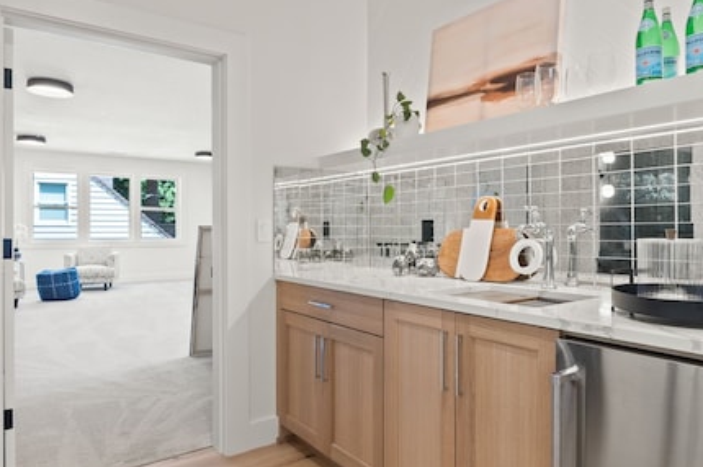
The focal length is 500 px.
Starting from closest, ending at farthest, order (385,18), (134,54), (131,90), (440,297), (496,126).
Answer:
(440,297), (496,126), (385,18), (134,54), (131,90)

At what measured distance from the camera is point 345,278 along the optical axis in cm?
234

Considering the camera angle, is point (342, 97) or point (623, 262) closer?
point (623, 262)

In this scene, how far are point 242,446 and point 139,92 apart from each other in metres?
4.30

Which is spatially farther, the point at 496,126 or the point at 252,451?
the point at 252,451

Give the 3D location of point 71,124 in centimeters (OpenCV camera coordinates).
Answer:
(-391, -153, 738)

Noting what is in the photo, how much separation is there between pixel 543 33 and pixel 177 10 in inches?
69.0

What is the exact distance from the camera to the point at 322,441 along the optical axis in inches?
92.3

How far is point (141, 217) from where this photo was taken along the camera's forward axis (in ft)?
34.7

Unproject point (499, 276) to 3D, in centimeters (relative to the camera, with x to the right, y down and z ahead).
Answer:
(66, 19, 218)

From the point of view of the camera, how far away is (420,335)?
1.80 m

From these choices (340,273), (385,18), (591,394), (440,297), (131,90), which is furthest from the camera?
(131,90)

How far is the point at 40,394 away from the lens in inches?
137

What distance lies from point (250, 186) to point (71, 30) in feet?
3.42

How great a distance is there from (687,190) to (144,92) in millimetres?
5367

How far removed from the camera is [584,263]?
1975mm

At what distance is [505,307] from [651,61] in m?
0.93

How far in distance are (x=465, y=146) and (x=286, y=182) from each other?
1110 mm

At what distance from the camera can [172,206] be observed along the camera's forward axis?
10.9m

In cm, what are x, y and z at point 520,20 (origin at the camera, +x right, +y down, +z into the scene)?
(78, -98, 225)

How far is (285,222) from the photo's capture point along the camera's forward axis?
2936 mm

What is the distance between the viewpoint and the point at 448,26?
8.72ft

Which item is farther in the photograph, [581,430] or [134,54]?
[134,54]
